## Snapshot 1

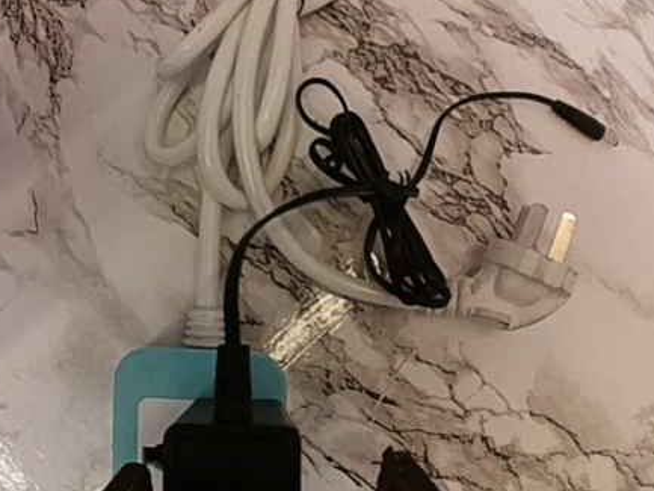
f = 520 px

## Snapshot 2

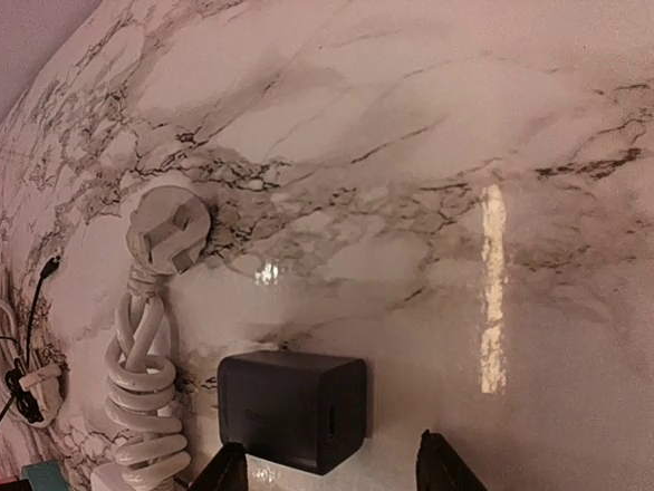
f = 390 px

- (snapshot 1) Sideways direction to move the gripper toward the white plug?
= right
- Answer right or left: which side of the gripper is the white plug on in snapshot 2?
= left
